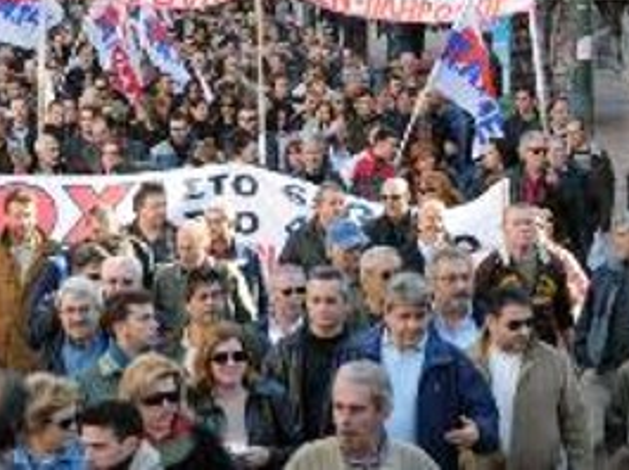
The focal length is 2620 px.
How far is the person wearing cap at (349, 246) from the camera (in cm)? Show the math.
Edge pixels: (349, 217), (350, 286)
True size ≈ 32.4 cm
Size in pixels = √((350 − 349)² + (286 − 217)²) = 69 px
Distance from the camera = focal length × true size / size in pixels = 2620 × 32.4 / 69 = 1230.3 cm
